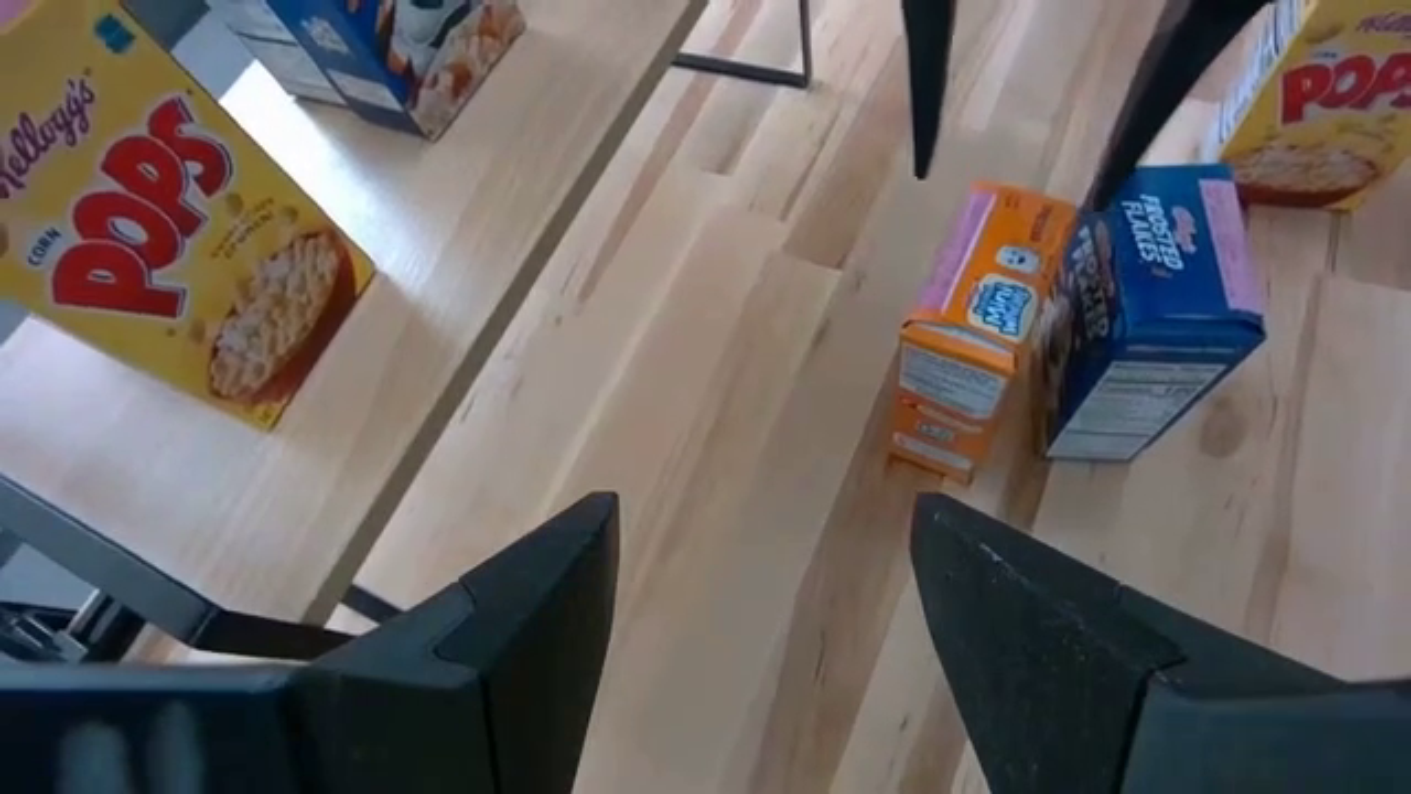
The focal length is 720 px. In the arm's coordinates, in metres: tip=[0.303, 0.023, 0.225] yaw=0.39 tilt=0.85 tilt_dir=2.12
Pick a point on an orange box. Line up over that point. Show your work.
Orange box: pixel (966, 329)
Going straight down, the gripper lands at: (831, 694)
Offset right in the image ≈ 0.057 m
Offset up in the image ≈ 0.100 m
Image right, in the arm's axes = (cos(yaw), sin(yaw)) = (cos(0.39), sin(0.39)) = (0.925, 0.380)
Image up, in the arm's axes = (-sin(yaw), cos(yaw)) = (-0.380, 0.925)
Move = offset right · image right + offset up · image up = 0.057 · (0.925, 0.380) + 0.100 · (-0.380, 0.925) = (0.015, 0.114) m
Target = tip + move = (0.303, 0.023) + (0.015, 0.114) = (0.318, 0.137) m
Length of the move = √(0.015² + 0.114²) = 0.115 m
Lined up before the move (within 0.02 m)? 0.115 ≥ 0.02, so no
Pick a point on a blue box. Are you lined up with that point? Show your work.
Blue box: pixel (1154, 312)
Going straight down, the gripper lands at: (831, 694)
Offset right in the image ≈ 0.117 m
Offset up in the image ≈ 0.101 m
Image right, in the arm's axes = (cos(yaw), sin(yaw)) = (cos(0.39), sin(0.39)) = (0.925, 0.380)
Image up, in the arm's axes = (-sin(yaw), cos(yaw)) = (-0.380, 0.925)
Move = offset right · image right + offset up · image up = 0.117 · (0.925, 0.380) + 0.101 · (-0.380, 0.925) = (0.070, 0.138) m
Target = tip + move = (0.303, 0.023) + (0.070, 0.138) = (0.373, 0.161) m
Length of the move = √(0.070² + 0.138²) = 0.155 m
Lined up (within 0.02 m)? 0.155 ≥ 0.02, so no
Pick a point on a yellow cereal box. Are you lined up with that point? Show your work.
Yellow cereal box: pixel (173, 252)
Going straight down, the gripper lands at: (831, 694)
Offset right in the image ≈ -0.166 m
Offset up in the image ≈ 0.095 m
Image right, in the arm's axes = (cos(yaw), sin(yaw)) = (cos(0.39), sin(0.39)) = (0.925, 0.380)
Image up, in the arm's axes = (-sin(yaw), cos(yaw)) = (-0.380, 0.925)
Move = offset right · image right + offset up · image up = -0.166 · (0.925, 0.380) + 0.095 · (-0.380, 0.925) = (-0.190, 0.025) m
Target = tip + move = (0.303, 0.023) + (-0.190, 0.025) = (0.113, 0.048) m
Length of the move = √((-0.190)² + 0.025²) = 0.192 m
Lined up (within 0.02 m)? 0.192 ≥ 0.02, so no
